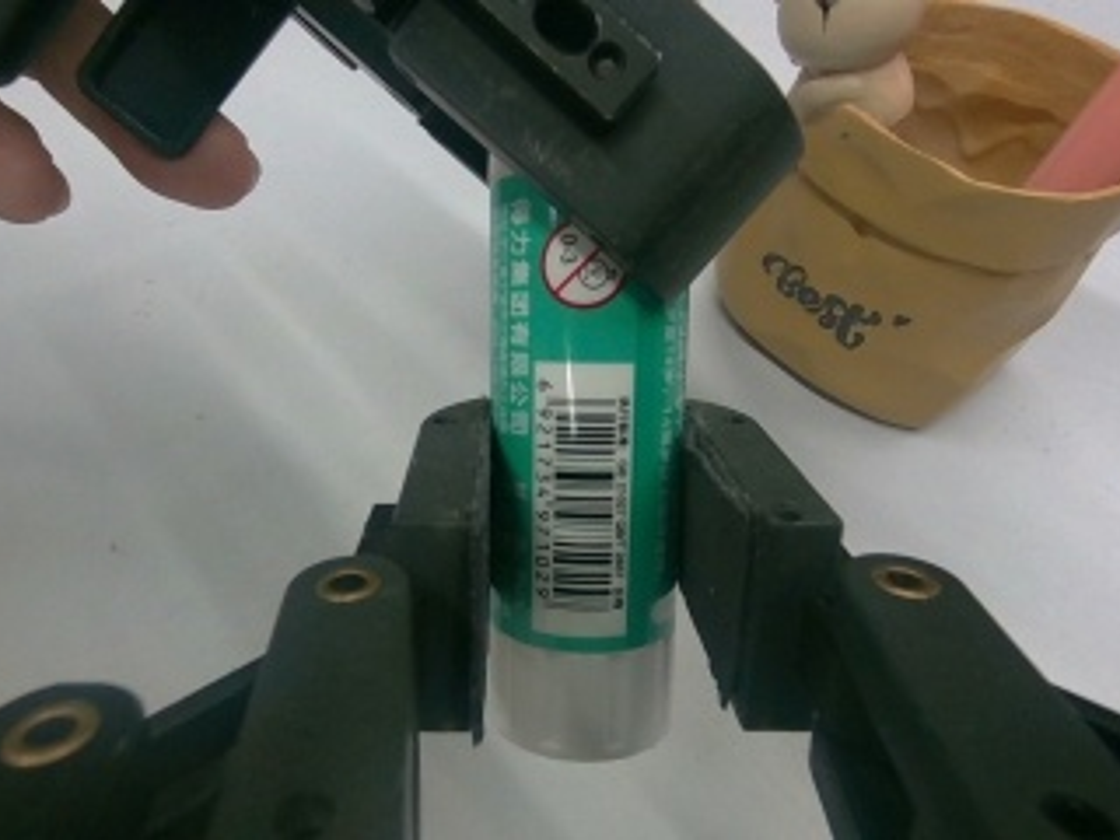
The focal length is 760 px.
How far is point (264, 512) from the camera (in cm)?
19.1
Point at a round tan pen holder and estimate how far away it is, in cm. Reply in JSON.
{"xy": [901, 264], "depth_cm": 16.2}
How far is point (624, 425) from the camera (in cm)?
8.7
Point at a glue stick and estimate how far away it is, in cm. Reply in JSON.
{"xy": [586, 334], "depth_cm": 8.4}
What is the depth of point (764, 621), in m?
0.074
